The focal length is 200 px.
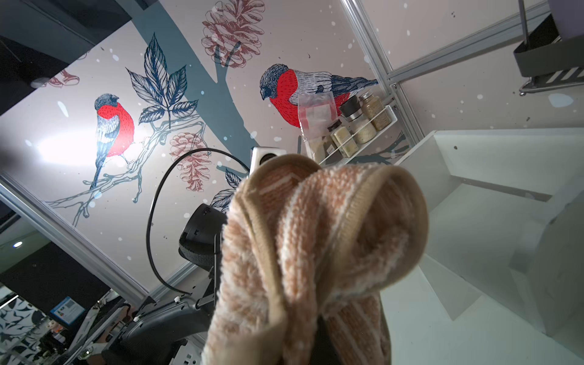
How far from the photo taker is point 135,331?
1.110 feet

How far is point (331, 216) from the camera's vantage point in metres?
0.071

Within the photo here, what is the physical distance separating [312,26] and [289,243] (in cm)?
72.9

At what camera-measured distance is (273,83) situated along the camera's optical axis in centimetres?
63.1

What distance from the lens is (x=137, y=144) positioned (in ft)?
1.880

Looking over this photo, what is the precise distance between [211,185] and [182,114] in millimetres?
207

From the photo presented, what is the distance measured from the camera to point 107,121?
55.2 cm

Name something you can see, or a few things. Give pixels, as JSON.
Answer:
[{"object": "cloth", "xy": [316, 236]}]

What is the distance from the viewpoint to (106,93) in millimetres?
544

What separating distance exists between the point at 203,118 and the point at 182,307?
462 millimetres

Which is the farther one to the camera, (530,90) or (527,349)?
(527,349)

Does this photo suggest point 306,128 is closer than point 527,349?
No

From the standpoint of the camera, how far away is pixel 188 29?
0.564 m

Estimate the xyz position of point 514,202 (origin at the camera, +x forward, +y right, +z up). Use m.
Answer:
(0.298, 0.325, -0.030)

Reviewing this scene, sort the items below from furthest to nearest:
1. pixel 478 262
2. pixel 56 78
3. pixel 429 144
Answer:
1. pixel 56 78
2. pixel 429 144
3. pixel 478 262

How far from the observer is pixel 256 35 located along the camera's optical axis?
0.602 metres

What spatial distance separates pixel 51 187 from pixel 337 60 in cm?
88.8

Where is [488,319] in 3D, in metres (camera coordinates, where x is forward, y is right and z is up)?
(0.408, 0.392, -0.258)
